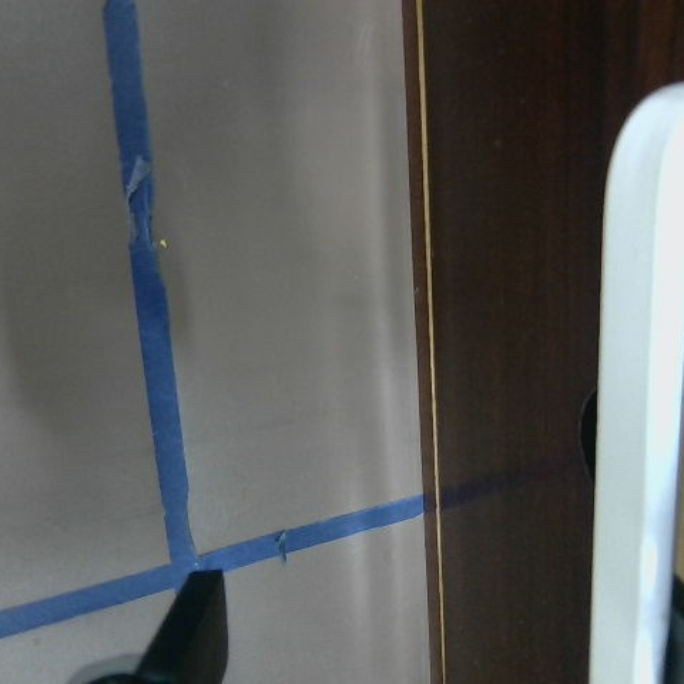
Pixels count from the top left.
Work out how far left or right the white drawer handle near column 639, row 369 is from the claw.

35 mm right.

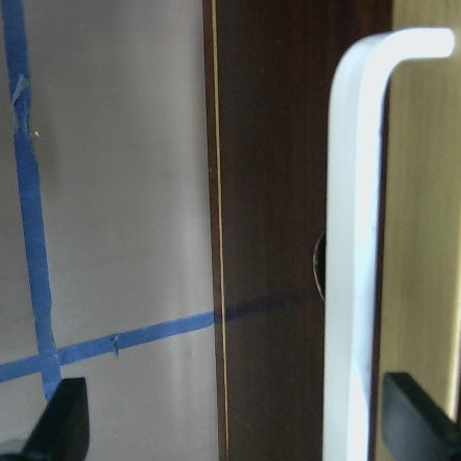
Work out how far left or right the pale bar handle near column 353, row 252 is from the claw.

32 mm right.

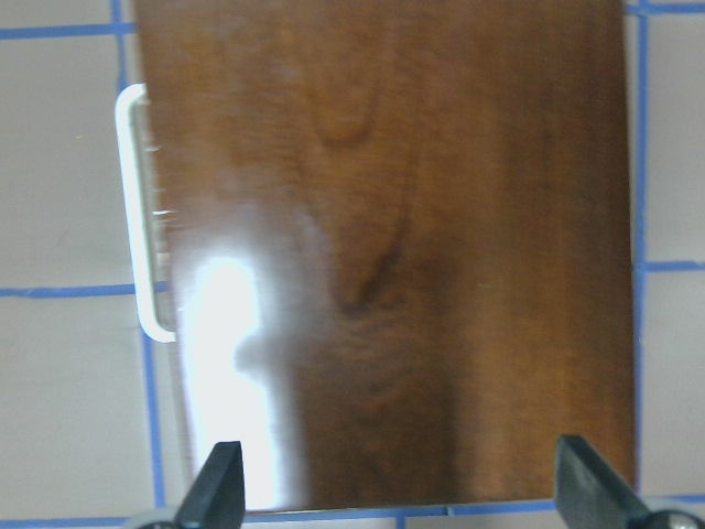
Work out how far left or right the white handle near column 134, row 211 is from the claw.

157 mm left.

